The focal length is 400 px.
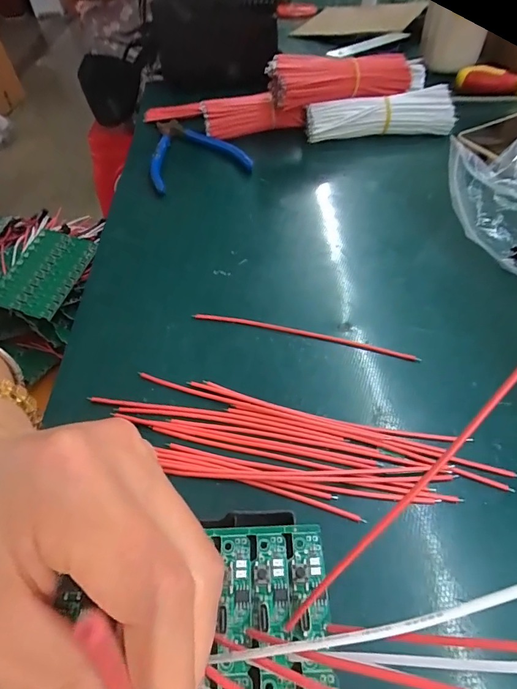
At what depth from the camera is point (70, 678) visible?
0.096 meters

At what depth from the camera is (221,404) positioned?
0.225 m

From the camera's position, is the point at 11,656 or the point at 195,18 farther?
the point at 195,18

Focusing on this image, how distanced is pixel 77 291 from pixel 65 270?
0.037 meters

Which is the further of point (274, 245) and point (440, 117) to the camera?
point (440, 117)

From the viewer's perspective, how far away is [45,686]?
9.5cm

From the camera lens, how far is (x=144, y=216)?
0.377m

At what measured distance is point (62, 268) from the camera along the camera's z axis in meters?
0.568

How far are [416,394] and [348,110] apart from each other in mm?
300

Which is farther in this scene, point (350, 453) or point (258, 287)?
point (258, 287)

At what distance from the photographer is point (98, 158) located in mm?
1304

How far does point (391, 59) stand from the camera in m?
0.422

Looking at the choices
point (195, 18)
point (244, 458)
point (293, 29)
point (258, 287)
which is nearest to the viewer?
point (244, 458)

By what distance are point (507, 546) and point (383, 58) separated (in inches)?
17.54

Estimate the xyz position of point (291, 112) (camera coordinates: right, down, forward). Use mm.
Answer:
(34, -237, 412)

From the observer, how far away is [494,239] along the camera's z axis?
0.307 metres

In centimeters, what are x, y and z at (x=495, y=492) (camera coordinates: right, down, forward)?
(11.2, 7.0, 19.1)

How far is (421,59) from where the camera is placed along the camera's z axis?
1.477 ft

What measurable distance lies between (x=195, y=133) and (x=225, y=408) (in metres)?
0.342

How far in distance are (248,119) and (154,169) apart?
119mm

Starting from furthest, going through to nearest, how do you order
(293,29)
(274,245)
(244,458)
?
(293,29) > (274,245) > (244,458)

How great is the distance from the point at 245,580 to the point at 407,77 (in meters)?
0.485

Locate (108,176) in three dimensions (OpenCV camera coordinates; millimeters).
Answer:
(-491, -549, 1314)
